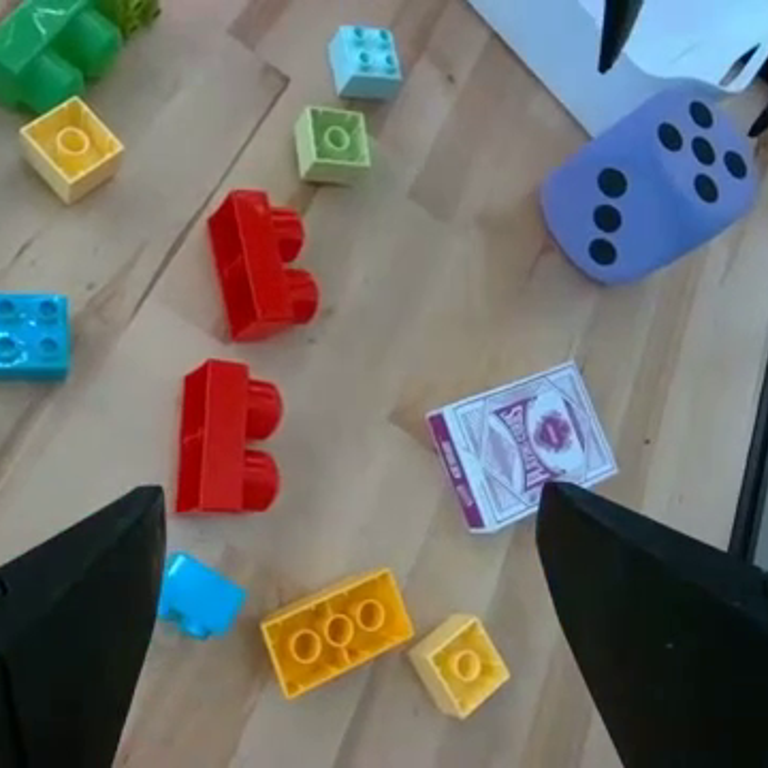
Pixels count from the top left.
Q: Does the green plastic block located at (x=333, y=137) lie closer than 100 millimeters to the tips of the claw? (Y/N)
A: N
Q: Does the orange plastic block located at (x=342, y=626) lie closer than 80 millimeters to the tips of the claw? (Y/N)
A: N
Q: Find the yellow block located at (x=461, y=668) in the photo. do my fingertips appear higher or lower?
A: higher
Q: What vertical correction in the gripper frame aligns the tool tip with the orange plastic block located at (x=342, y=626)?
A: 142 millimeters down
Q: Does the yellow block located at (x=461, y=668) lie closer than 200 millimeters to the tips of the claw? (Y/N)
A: N
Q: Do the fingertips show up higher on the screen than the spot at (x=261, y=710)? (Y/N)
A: Y
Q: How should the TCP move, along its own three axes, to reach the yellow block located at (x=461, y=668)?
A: 66 millimeters right / 171 millimeters down / 156 millimeters forward
